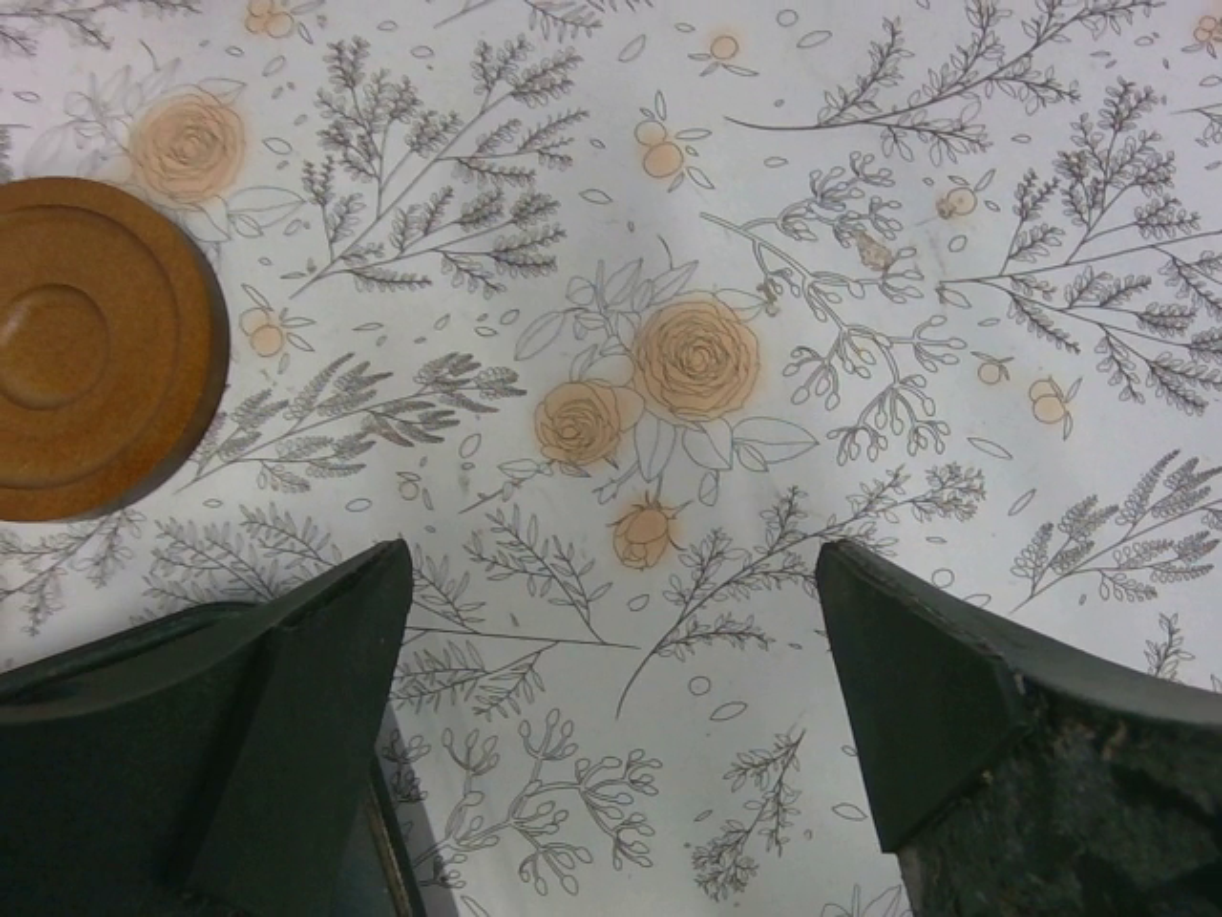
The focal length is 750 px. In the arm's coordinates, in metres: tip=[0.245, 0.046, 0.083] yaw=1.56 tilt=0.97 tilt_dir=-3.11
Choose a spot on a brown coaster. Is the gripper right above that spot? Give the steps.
Brown coaster: at (96, 350)
Going straight down, the gripper lands at: (634, 554)
Offset right in the picture ≈ -0.168 m
Offset up in the picture ≈ 0.064 m
Picture right, in the arm's axes = (cos(yaw), sin(yaw)) = (cos(1.56), sin(1.56)) = (0.011, 1.000)
Picture up, in the arm's axes = (-sin(yaw), cos(yaw)) = (-1.000, 0.011)
Move = offset right * picture right + offset up * picture up = -0.168 * (0.011, 1.000) + 0.064 * (-1.000, 0.011) = (-0.066, -0.167) m
Target = tip + move = (0.245, 0.046) + (-0.066, -0.167) = (0.179, -0.121) m
Distance to move = sqrt((-0.066)^2 + (-0.167)^2) = 0.180 m
Lined up (within 0.02 m)? 0.180 >= 0.02, so no
